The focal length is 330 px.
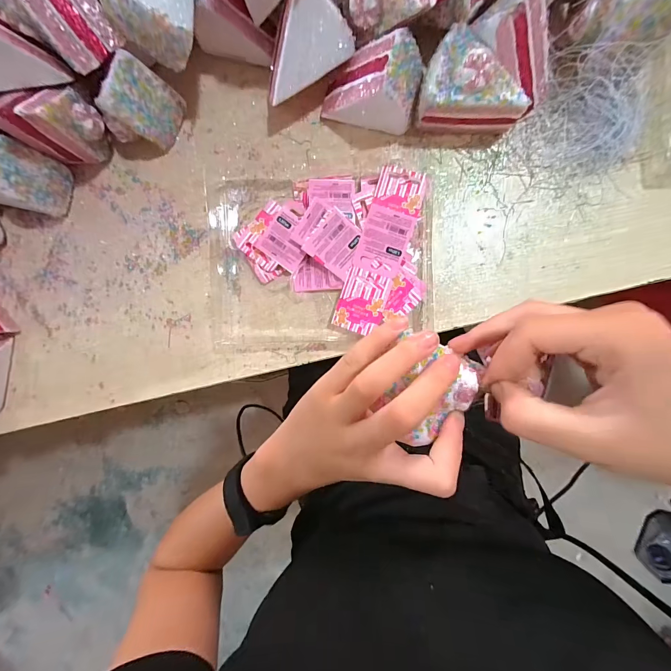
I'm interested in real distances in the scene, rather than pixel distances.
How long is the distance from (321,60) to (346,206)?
0.120 meters

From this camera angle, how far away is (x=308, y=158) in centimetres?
33.2

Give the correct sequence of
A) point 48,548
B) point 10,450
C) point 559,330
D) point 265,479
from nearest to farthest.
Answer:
point 559,330 → point 265,479 → point 10,450 → point 48,548

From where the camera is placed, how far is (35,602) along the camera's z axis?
1.250 m

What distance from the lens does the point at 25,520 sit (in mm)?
1212

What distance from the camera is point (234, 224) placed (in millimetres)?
338

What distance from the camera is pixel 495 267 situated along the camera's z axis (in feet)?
1.073

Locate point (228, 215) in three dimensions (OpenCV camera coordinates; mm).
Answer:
(-110, -122, 337)

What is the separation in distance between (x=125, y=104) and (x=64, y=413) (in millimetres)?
325

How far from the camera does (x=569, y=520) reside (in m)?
0.416

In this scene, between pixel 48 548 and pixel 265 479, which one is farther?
pixel 48 548

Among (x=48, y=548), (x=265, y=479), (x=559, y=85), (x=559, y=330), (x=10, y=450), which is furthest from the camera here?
(x=48, y=548)

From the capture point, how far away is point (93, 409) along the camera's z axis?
0.365 m

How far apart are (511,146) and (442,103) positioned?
9.1 centimetres

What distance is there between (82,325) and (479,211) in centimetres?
43.0

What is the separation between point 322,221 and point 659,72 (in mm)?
333

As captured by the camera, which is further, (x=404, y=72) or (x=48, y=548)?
(x=48, y=548)

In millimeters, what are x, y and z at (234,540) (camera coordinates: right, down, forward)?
(-97, 198, 319)

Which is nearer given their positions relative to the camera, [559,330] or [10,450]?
[559,330]

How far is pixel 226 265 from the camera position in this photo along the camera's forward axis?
1.124 ft

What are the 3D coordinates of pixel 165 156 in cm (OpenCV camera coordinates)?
(-17.5, -18.4, 34.1)

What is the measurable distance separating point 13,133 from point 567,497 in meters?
0.703

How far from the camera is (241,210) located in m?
0.338
